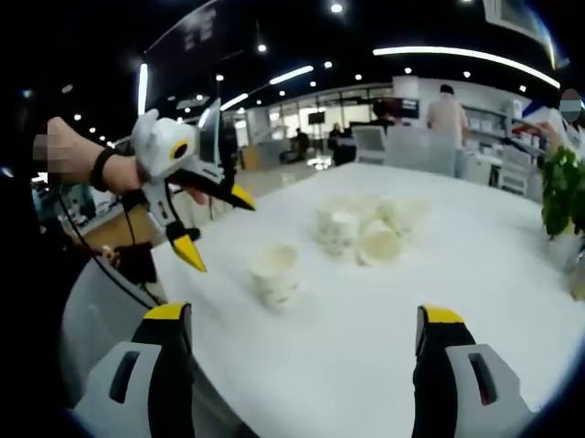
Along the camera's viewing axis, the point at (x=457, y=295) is twenty-three centimetres out.
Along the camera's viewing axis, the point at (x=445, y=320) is seven centimetres out.
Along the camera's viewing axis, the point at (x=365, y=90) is four hundred forty-three centimetres out.
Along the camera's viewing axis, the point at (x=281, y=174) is four hundred seventy-eight centimetres out.
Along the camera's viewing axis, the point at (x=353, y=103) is four hundred seventy-seven centimetres out.
